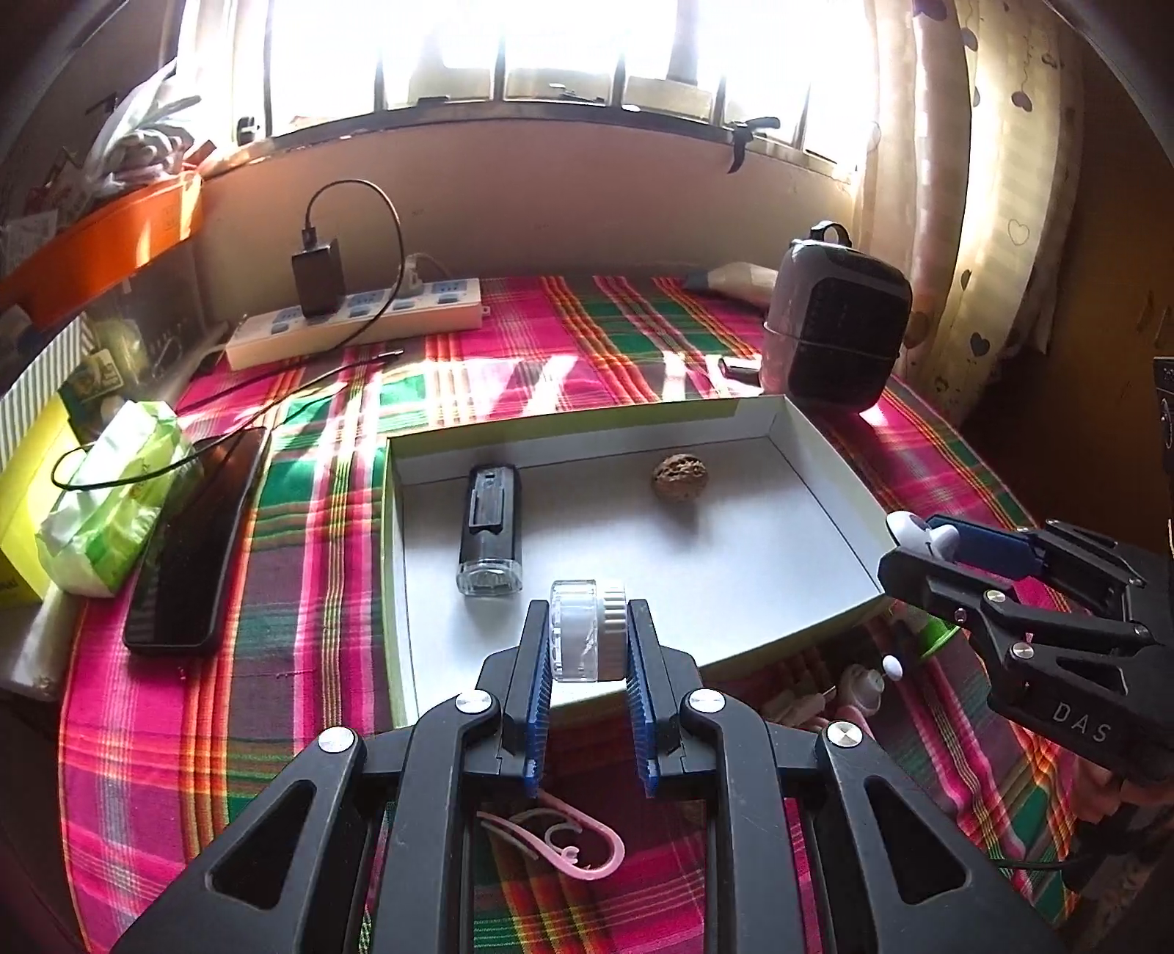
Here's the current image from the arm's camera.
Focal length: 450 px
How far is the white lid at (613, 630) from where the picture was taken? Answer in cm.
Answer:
10 centimetres.
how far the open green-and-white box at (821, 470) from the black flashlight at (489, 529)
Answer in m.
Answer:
0.19 metres.
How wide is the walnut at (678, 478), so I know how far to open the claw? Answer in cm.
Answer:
3 centimetres.
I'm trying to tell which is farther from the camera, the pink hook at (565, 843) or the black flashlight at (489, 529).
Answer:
The black flashlight.
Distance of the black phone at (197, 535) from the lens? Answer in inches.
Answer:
7 inches.
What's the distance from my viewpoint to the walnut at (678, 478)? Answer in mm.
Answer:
225 millimetres.
